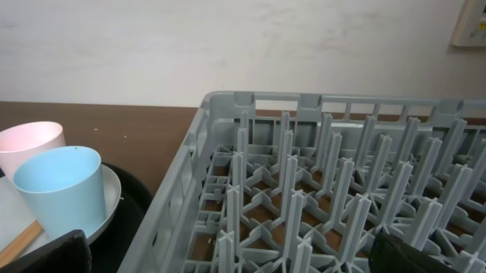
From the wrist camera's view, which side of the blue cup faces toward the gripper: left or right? right
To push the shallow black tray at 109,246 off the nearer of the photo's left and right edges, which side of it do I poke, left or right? right
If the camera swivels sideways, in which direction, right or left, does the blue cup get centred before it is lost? left
